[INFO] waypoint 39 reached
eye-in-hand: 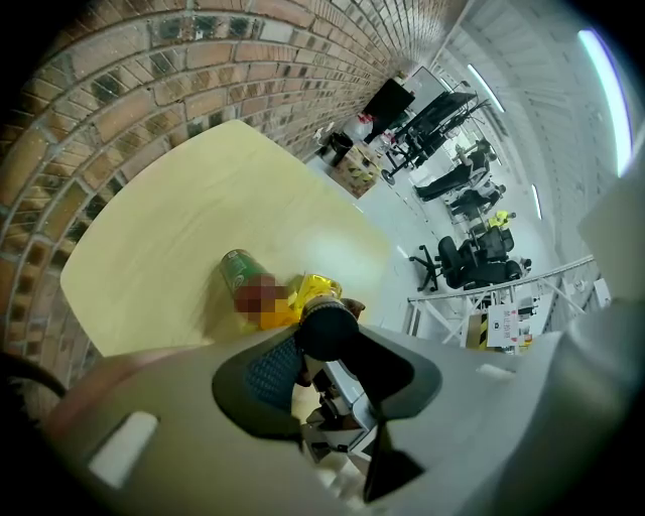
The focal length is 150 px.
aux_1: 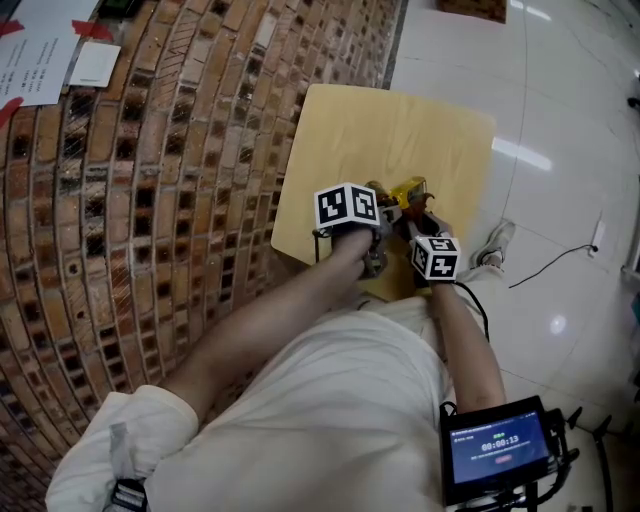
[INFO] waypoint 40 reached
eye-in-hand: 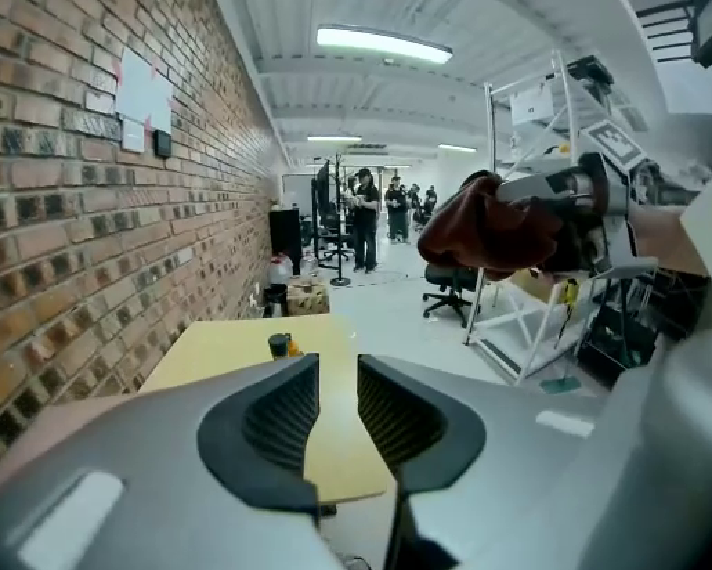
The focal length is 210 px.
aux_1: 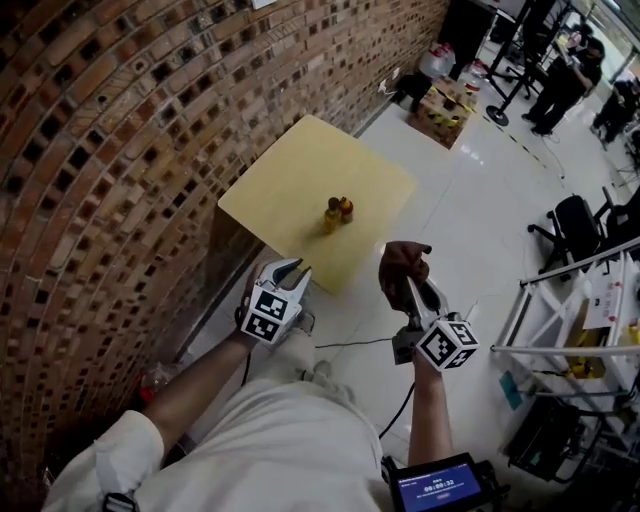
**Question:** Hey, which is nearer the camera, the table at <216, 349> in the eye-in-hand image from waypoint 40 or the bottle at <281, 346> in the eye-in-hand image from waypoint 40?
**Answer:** the bottle

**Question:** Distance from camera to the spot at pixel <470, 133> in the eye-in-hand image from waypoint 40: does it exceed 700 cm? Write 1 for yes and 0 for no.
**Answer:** 0

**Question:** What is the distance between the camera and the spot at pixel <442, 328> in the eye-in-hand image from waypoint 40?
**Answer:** 194 cm

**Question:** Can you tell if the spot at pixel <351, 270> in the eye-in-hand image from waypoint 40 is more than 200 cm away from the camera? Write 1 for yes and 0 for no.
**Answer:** 1

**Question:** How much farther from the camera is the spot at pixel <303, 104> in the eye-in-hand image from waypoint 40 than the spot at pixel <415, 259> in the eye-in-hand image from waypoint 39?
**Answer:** 93 cm

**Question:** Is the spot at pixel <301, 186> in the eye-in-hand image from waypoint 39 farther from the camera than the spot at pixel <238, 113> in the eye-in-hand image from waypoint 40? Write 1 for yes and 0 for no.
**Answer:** 0

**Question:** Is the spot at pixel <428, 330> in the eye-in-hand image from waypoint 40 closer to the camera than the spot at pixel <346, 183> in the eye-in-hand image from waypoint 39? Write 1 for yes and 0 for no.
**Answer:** 0

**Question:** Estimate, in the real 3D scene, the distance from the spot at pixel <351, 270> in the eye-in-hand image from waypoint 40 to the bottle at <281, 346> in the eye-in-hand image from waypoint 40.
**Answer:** 308 cm

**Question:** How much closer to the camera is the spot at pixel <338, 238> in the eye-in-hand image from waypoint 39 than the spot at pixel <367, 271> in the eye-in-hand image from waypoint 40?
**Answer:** 297 cm

